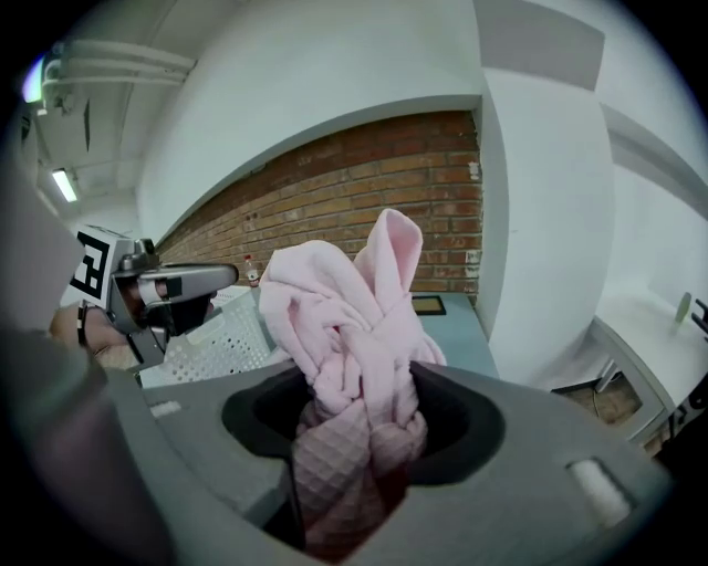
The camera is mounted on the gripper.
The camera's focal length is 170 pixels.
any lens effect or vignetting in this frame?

Fisheye distortion with dark corners

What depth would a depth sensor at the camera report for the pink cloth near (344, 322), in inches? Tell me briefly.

Around 3.6 in.

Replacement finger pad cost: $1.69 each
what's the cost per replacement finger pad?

$1.69

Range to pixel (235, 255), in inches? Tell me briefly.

About 40.3 in.

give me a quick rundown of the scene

A wrist or gripper camera looks out over a grey gripper with a bunched pink cloth in it. Behind it are a white perforated basket on a table, a second gripper-like device with a black-and-white marker on the left, and a brick wall section framed by white walls. Another white table is off to the right.

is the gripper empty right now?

No, it's holding a bunched-up pink cloth.

